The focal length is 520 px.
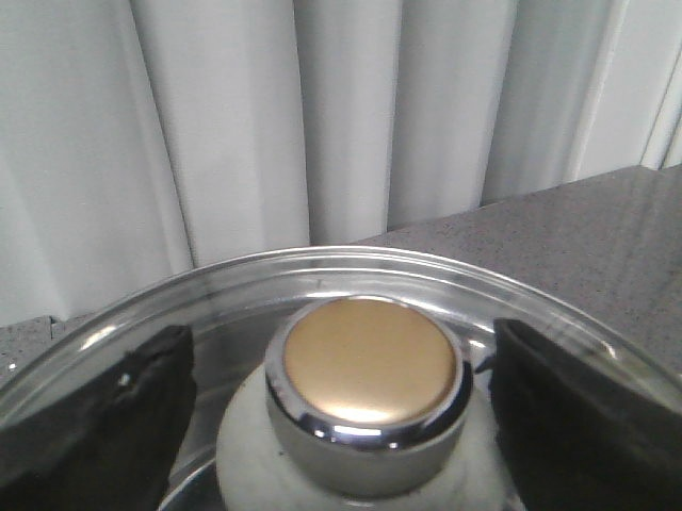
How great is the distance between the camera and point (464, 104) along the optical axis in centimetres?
51.4

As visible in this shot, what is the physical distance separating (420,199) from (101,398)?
1.640ft

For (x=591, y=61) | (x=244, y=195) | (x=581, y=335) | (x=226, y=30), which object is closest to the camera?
(x=581, y=335)

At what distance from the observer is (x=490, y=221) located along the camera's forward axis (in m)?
0.533

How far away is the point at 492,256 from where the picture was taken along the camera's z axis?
0.482 metres

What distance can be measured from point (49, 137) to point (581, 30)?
497 millimetres

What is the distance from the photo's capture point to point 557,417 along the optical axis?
0.082 meters

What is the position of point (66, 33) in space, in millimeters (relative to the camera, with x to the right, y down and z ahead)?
(-161, -118, 311)

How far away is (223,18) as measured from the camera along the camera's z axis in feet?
1.154

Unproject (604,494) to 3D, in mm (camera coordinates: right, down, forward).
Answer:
(36, 36, 73)

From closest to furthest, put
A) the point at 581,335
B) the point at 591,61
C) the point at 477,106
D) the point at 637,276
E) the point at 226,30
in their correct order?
the point at 581,335, the point at 226,30, the point at 637,276, the point at 477,106, the point at 591,61

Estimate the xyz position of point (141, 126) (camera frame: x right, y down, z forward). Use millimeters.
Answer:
(-137, -74, 361)

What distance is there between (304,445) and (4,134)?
1.062 feet

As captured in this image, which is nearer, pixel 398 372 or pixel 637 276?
pixel 398 372

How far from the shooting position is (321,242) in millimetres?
511

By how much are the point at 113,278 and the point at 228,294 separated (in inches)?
8.89

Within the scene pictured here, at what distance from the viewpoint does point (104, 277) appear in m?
0.408

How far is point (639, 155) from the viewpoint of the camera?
0.660m

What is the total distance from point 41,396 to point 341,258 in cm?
12.6

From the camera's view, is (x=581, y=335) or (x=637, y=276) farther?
(x=637, y=276)

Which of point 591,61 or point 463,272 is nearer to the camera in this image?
point 463,272

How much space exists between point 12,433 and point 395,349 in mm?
62

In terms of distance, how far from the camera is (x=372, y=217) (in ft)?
1.676
